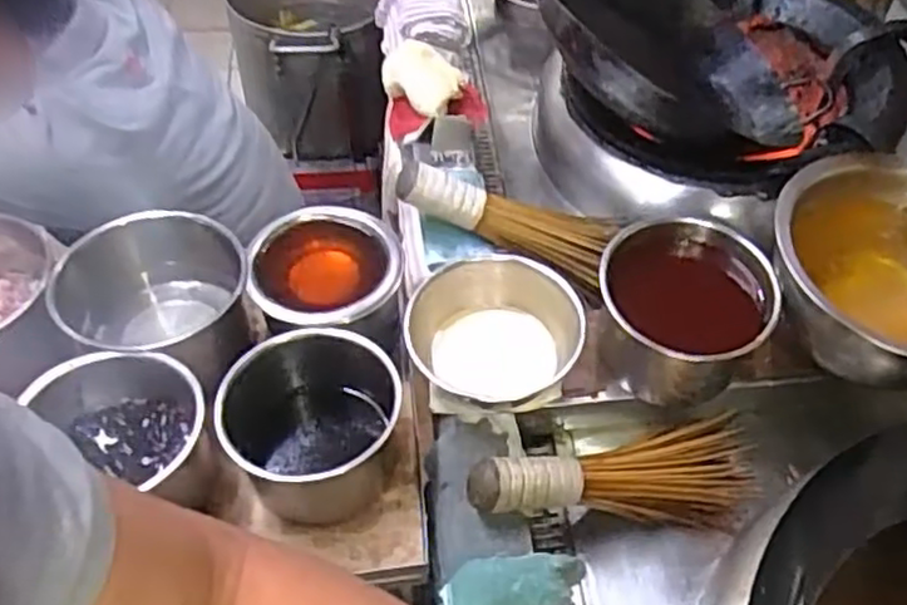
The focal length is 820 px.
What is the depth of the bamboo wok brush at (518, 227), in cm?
94.6
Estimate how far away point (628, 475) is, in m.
0.758
